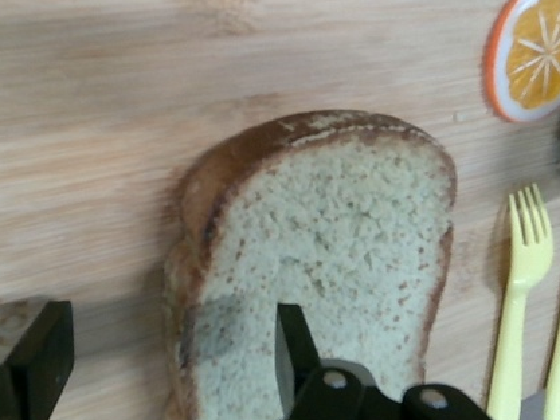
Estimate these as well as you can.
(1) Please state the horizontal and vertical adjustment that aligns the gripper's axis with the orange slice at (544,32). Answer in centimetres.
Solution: To line the gripper up with the orange slice at (544,32) in its own frame, it should move 13.9 cm right and 9.6 cm up.
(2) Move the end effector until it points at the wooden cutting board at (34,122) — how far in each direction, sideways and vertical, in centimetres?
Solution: The move is 3.7 cm left and 6.7 cm up.
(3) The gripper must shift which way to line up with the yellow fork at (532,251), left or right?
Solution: Right, I think.
